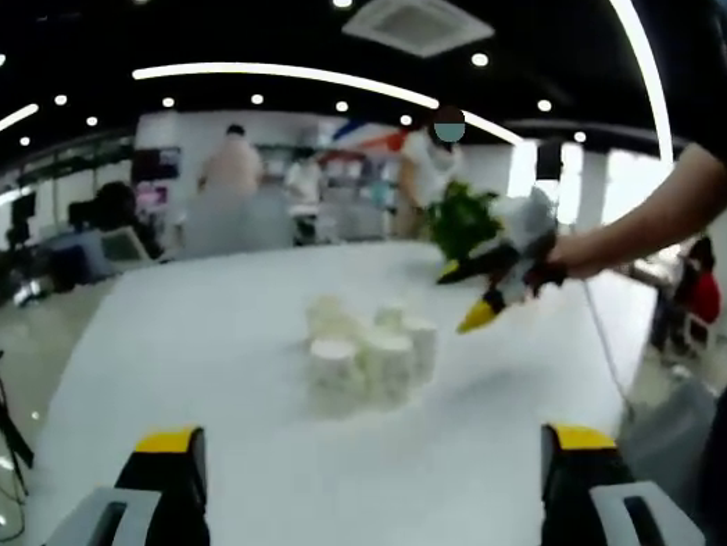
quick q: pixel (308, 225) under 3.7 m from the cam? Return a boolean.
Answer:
true
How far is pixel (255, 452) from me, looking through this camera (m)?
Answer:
0.26
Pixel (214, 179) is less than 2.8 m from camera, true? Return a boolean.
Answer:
true
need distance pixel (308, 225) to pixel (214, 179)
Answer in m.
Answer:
1.09
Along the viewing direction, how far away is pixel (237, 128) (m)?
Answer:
2.16
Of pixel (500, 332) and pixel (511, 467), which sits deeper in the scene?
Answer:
pixel (500, 332)
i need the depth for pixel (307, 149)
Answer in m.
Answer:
4.93
